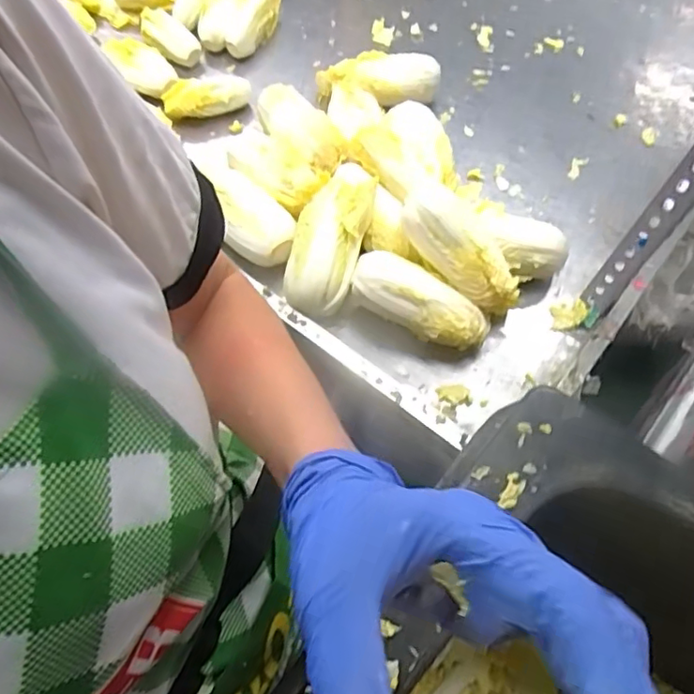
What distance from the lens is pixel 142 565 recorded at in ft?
0.806

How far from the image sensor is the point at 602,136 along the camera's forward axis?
0.832 meters

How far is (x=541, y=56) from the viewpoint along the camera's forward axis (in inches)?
35.38

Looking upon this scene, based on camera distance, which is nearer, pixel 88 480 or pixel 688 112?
pixel 88 480

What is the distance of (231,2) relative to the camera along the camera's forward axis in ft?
2.803

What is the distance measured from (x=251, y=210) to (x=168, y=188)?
40.1 centimetres

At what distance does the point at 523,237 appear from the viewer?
2.185ft

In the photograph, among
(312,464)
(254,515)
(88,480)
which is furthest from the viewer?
(254,515)

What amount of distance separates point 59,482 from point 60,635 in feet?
0.198

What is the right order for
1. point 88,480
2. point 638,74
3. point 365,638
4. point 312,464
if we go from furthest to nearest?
point 638,74
point 312,464
point 88,480
point 365,638

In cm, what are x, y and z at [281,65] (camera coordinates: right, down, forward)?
(-10.1, -43.5, 89.2)

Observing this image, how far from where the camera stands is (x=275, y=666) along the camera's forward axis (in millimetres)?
448

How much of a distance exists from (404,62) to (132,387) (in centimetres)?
72.0

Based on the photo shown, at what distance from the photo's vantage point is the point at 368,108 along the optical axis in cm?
77.0

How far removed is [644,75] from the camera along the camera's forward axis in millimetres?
879

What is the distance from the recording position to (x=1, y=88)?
0.200m

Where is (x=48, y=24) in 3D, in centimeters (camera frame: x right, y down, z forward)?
(-11.1, -12.0, 21.5)

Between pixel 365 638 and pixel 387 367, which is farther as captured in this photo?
pixel 387 367

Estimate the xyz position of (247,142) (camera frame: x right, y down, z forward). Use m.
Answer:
(-0.120, -0.247, 0.697)

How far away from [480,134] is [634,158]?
0.214m

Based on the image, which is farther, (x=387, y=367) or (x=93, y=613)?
(x=387, y=367)

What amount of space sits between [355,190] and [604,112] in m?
0.450

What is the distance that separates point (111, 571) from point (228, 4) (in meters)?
0.861
